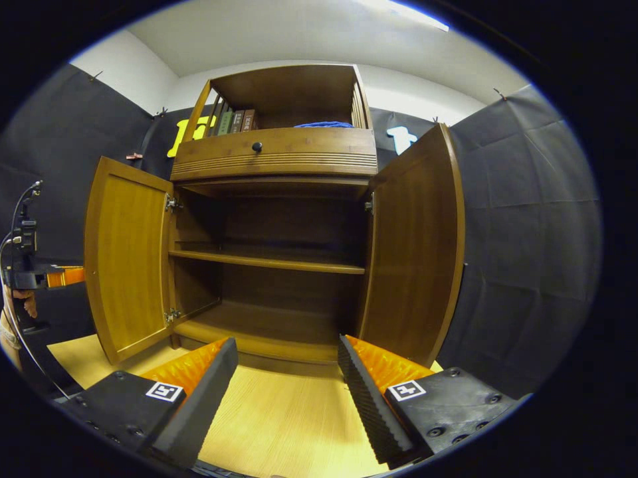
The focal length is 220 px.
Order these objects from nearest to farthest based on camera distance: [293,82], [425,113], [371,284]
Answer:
[371,284], [293,82], [425,113]

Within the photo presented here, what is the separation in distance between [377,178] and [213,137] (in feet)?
1.510

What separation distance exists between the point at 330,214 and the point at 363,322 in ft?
1.662

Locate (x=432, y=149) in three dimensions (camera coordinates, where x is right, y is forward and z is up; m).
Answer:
(0.144, 0.215, 0.123)

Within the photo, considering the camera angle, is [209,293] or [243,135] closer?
[243,135]

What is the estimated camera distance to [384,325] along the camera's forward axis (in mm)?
337

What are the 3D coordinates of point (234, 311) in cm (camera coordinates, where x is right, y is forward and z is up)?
(-33.1, 75.7, -33.3)

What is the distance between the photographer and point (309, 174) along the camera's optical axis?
0.476m

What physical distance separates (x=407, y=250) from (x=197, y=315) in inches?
28.53

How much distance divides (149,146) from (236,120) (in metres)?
0.655

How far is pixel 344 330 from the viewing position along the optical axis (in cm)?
70.7

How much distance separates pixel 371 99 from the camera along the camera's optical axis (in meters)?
1.139

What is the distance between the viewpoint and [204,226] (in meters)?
0.680

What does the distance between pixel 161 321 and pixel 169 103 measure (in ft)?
5.276

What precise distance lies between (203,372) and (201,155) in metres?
0.590

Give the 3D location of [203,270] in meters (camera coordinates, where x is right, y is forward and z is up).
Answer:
(-0.421, 0.687, -0.132)

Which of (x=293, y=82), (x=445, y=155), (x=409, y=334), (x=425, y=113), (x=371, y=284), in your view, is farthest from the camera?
(x=425, y=113)

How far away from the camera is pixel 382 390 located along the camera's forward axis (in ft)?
0.242

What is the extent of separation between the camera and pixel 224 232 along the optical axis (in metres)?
0.822

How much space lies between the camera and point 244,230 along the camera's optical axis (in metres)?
0.829

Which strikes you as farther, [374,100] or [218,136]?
[374,100]

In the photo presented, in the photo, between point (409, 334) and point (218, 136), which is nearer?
point (409, 334)

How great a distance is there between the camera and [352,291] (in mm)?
856
